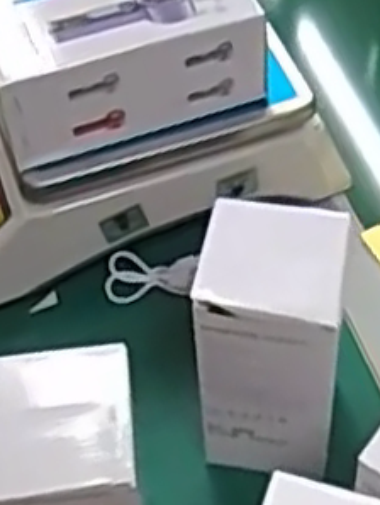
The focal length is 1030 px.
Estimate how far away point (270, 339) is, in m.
0.529
